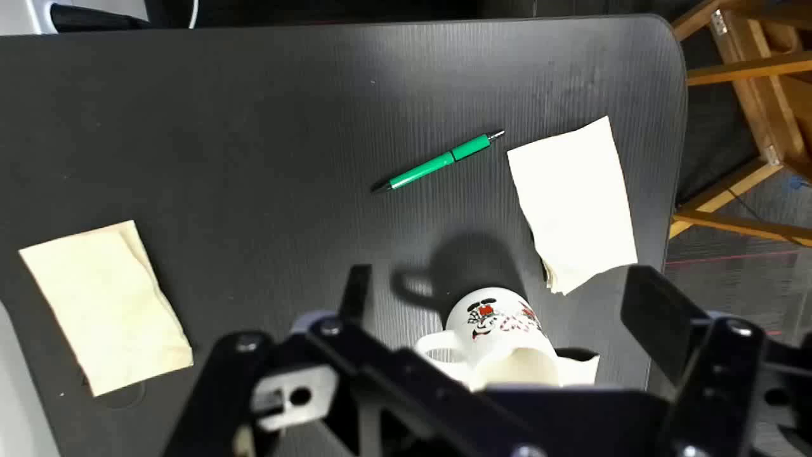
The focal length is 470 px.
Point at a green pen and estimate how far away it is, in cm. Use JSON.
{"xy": [472, 146], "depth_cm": 43.5}
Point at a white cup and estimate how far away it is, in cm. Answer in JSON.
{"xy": [495, 337], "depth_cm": 42.1}
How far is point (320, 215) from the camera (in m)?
0.456
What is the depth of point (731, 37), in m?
1.167
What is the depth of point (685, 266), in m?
1.428
